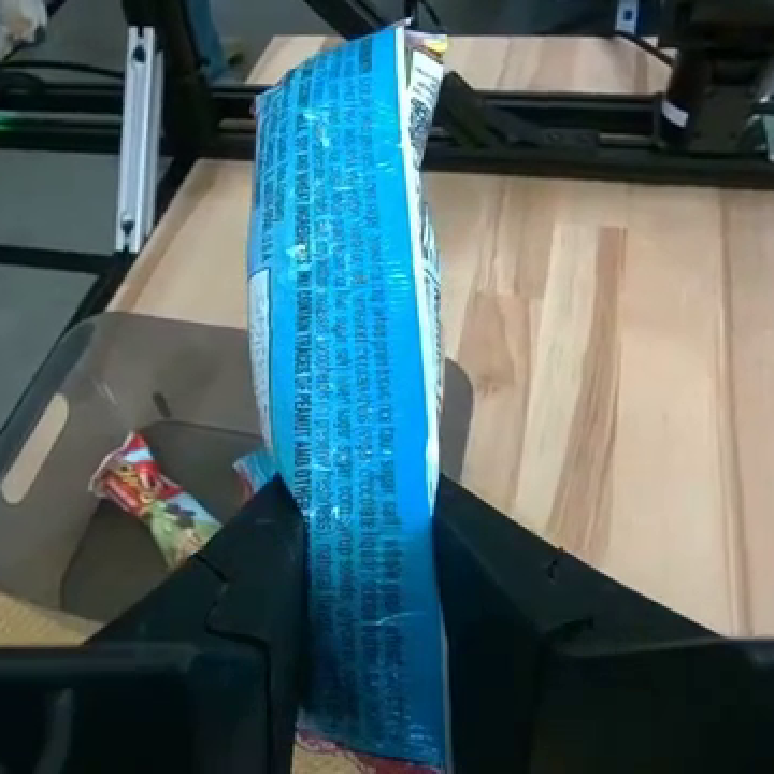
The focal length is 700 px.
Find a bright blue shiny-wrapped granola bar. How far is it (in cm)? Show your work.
Position in the image: (349, 347)
Endpoints: (257, 400), (440, 398)
Span in pixels = sqrt((440 - 257)^2 + (400 - 398)^2) = 183 px
Actual span ≈ 2.4 cm
Depth = focal length * actual span / span in pixels = 700 * 2.4 / 183 = 9.2 cm
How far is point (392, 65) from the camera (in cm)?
9.9
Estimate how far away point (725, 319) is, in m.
0.386
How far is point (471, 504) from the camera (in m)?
0.090
